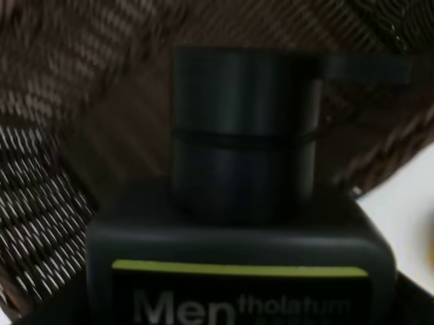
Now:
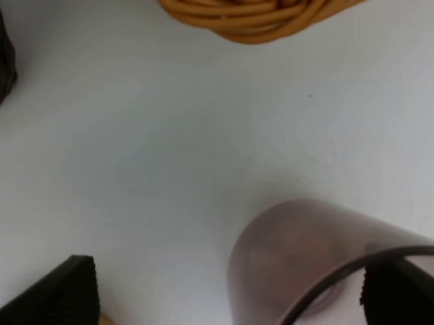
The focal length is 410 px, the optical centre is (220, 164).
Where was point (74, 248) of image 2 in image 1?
out of view
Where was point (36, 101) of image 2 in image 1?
out of view
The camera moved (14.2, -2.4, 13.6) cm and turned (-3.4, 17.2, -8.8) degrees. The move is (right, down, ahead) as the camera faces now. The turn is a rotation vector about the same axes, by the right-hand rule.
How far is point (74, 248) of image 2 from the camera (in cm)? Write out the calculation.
Match in image 1: out of view, so can't triangulate
Depth by eye: about 15.6 cm
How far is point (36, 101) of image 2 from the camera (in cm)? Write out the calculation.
Match in image 1: out of view, so can't triangulate
Depth by eye: about 15.0 cm
